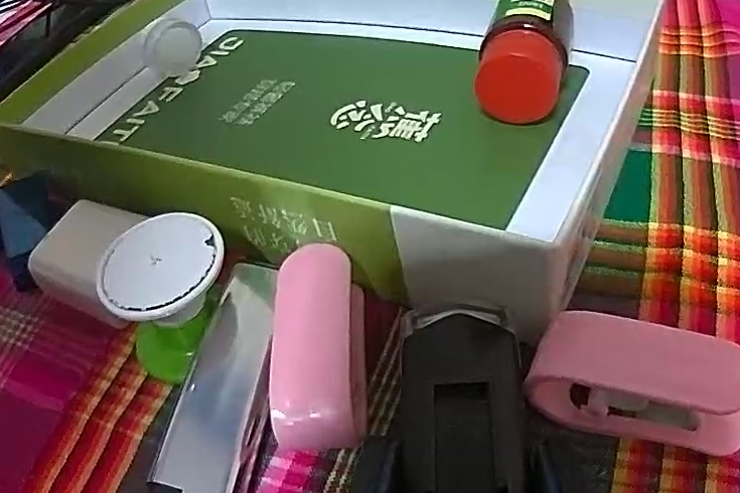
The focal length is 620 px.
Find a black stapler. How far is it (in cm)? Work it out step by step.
Position in the image: (467, 432)
Edge pixels: (401, 464), (527, 459)
Span in pixels = √((527 − 401)² + (464 − 459)²) = 126 px
Actual span ≈ 2.4 cm
Distance from the camera = focal length × actual span ÷ span in pixels = 620 × 2.4 ÷ 126 = 11.8 cm
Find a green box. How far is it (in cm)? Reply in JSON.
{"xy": [304, 100], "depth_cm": 22.7}
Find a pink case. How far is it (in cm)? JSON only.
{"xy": [316, 361], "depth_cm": 12.6}
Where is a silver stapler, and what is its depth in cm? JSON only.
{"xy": [218, 422], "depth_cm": 13.1}
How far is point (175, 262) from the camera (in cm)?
13.5
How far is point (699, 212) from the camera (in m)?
0.175
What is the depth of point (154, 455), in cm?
13.7
